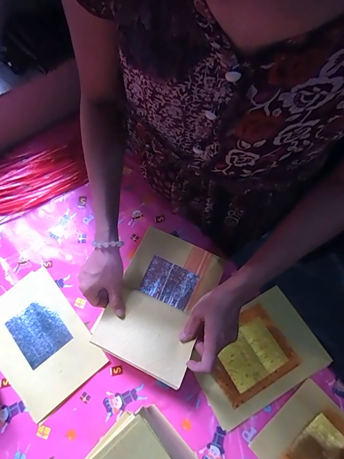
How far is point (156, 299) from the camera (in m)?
0.50
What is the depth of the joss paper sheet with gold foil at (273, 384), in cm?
53.1
